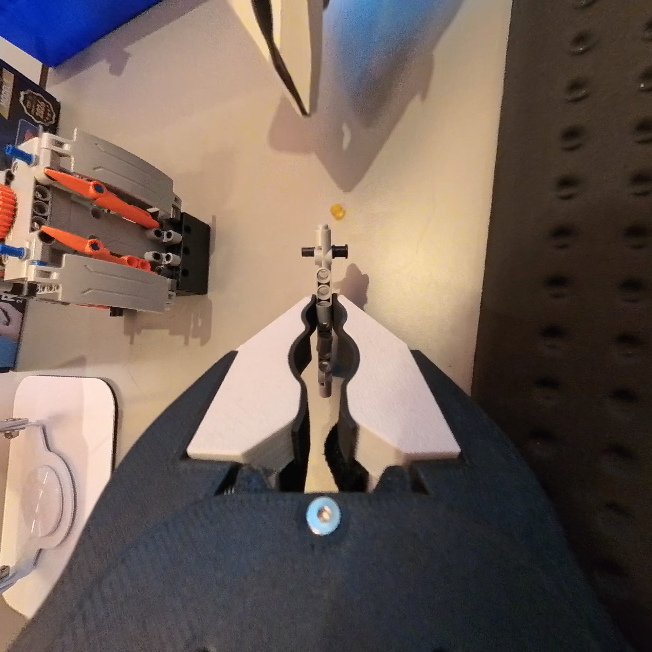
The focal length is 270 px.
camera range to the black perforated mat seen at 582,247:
4.5 inches
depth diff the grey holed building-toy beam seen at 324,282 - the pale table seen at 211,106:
-4.0 inches
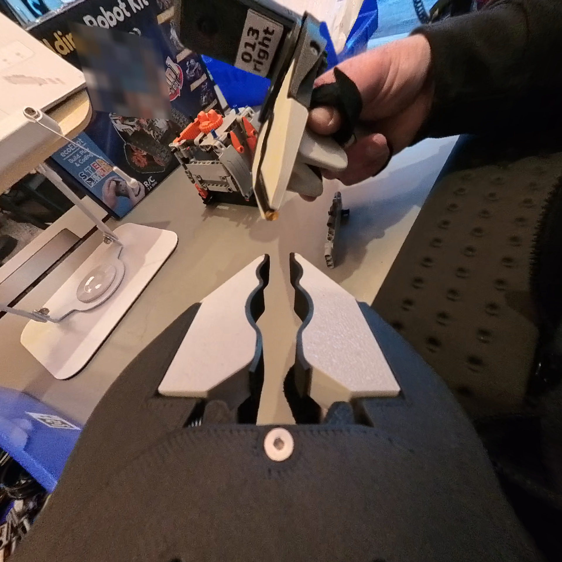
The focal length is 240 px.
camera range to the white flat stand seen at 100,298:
12.5 inches
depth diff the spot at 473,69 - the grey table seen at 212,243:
-5.2 inches
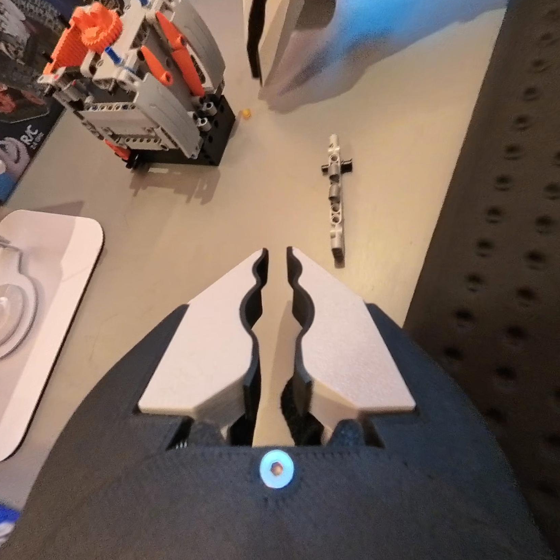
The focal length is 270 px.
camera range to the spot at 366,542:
1.6 inches
